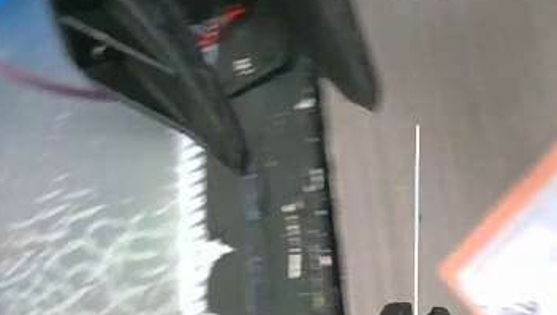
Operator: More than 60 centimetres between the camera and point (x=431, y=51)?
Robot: No
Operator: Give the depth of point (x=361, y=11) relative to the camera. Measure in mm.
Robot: 464 millimetres
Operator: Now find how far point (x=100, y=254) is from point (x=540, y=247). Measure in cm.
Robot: 38 centimetres
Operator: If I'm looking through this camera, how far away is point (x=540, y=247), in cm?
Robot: 30 centimetres
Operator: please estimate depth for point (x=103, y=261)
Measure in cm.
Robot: 57 centimetres
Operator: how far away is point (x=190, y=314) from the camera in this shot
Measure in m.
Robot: 0.47 metres
